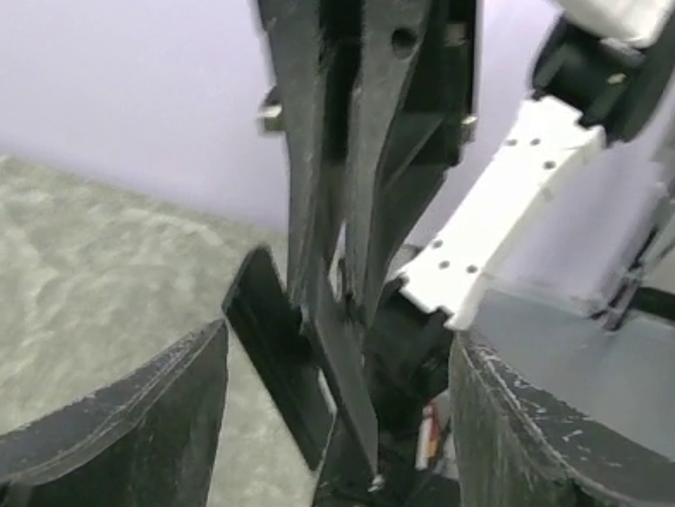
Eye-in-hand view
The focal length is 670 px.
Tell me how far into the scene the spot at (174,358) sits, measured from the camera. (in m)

0.122

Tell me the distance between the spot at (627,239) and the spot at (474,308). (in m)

0.356

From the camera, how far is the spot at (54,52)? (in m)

0.812

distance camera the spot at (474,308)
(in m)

0.542

